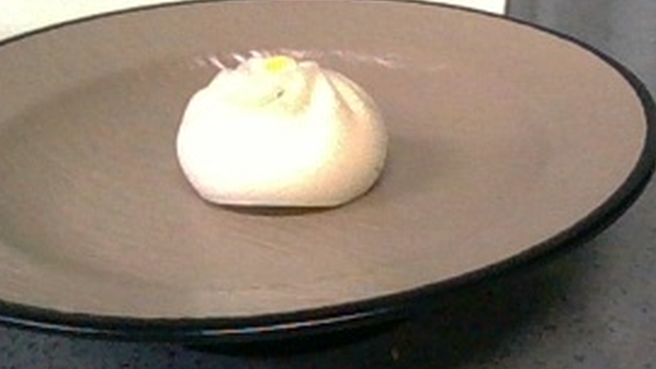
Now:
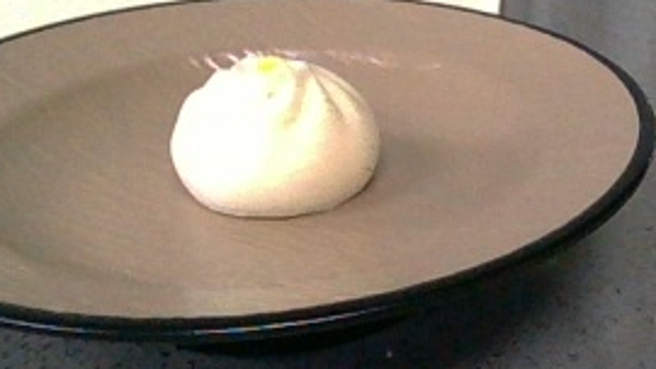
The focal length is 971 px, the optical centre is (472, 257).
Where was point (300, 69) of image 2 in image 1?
[309, 68]
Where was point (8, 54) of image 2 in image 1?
[14, 54]
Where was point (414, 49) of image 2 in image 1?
[420, 50]
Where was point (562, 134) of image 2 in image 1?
[569, 135]
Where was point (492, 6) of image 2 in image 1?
[496, 5]
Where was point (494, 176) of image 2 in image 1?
[500, 176]
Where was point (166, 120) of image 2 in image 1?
[172, 119]
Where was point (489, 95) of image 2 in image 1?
[495, 96]
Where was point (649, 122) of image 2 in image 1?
out of view
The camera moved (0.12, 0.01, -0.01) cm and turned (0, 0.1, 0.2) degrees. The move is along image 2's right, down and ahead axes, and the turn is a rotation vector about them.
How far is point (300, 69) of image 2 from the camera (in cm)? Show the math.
Match in image 1: (309, 68)
Lens distortion: small
Without the rotation = (309, 68) rotated by (0, -0.1, -0.2) degrees = (307, 69)
Shift in x = 307 - 300 = 7 px, too small to triangulate
Estimated depth ≈ 27.0 cm
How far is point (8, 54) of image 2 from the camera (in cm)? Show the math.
Match in image 1: (14, 54)
Lens distortion: small
Without the rotation = (14, 54) rotated by (0, -0.1, -0.2) degrees = (11, 55)
Shift in x = 11 - 8 = 3 px, too small to triangulate
Estimated depth ≈ 31.2 cm
